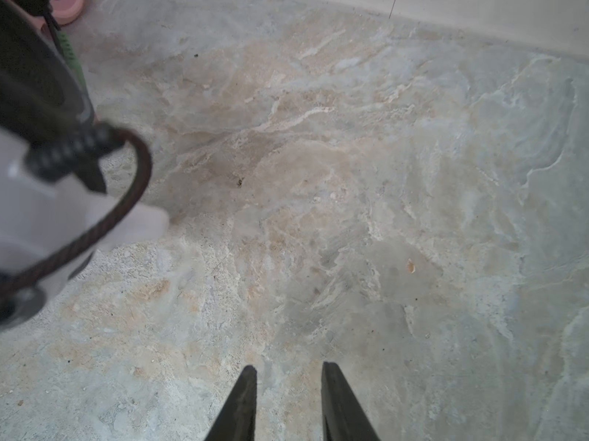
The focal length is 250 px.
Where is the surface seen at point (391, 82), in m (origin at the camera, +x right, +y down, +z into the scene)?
(0.114, -0.150, 0.305)

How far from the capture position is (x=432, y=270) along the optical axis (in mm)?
222

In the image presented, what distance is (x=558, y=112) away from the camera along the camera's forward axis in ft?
0.960

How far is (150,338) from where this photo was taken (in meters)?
0.195

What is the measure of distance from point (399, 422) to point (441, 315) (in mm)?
85

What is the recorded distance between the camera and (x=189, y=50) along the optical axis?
0.318 metres

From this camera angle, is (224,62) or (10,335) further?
(224,62)

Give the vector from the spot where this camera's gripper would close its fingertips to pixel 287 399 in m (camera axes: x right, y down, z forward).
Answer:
(-0.002, 0.071, 0.090)

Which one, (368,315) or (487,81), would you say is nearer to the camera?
(368,315)

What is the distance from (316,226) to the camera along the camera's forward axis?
0.769 feet

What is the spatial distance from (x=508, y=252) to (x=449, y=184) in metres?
0.076

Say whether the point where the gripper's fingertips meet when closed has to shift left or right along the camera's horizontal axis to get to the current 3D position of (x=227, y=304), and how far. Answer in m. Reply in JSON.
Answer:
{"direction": "left", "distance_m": 0.054}

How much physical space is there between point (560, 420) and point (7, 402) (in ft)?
1.377

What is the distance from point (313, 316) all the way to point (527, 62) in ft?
1.266

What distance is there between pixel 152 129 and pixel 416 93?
0.299 metres

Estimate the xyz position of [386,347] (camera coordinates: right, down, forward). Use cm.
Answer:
(7.4, 9.7, 19.7)

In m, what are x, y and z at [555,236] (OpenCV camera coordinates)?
(0.243, 0.015, 0.236)

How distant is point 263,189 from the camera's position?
9.76 inches

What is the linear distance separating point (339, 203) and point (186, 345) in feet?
0.585

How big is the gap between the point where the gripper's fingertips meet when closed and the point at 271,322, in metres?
0.115

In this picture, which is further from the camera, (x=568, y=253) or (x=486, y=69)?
(x=486, y=69)

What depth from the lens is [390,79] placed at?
306mm

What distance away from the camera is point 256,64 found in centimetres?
31.1

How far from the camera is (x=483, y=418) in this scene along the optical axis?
180 millimetres

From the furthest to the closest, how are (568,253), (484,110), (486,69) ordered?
(486,69)
(484,110)
(568,253)

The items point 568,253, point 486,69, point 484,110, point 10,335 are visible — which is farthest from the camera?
point 486,69

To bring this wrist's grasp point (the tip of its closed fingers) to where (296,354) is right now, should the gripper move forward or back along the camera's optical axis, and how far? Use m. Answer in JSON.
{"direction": "forward", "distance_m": 0.102}
